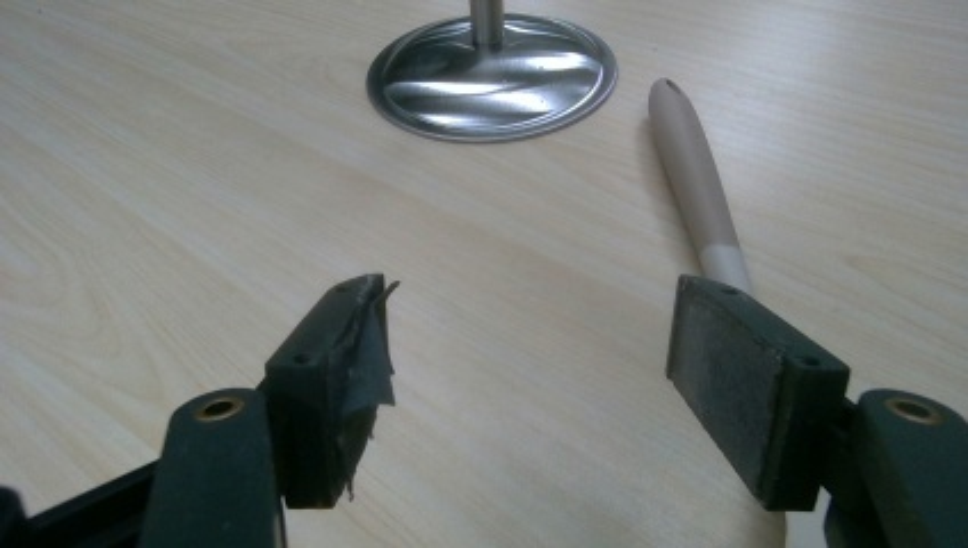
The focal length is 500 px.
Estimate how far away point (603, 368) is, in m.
0.171
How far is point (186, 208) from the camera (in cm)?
23.6
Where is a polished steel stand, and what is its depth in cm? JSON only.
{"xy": [491, 76], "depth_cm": 28.0}
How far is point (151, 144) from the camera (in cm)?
27.1
